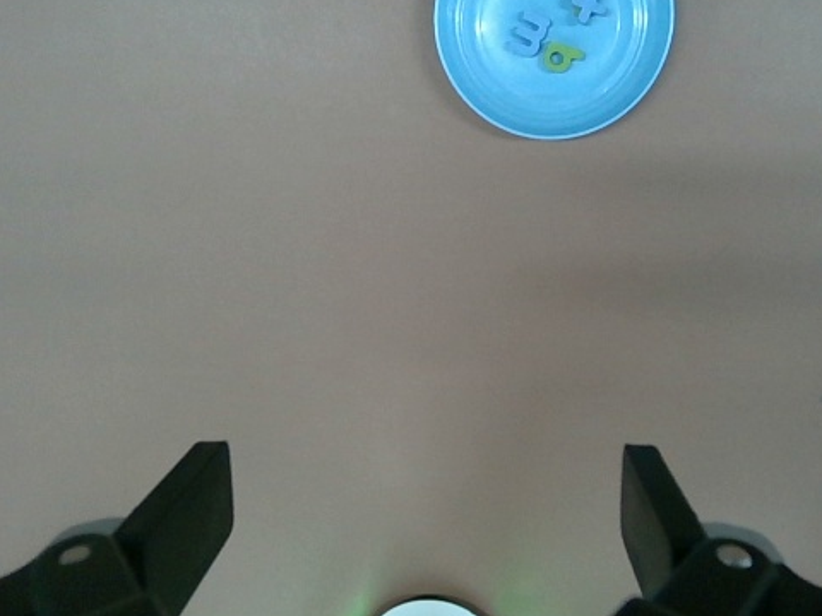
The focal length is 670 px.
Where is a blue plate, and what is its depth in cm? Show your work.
Location: (555, 2)
Edges: (435, 15), (673, 15)
Apparent span = 673 − 435 = 238 px
Actual span ≈ 19.8 cm
Distance from the camera = focal length × actual span / apparent span = 670 × 19.8 / 238 = 55.7 cm
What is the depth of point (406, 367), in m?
0.649
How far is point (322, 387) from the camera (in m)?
0.656
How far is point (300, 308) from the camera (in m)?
0.639
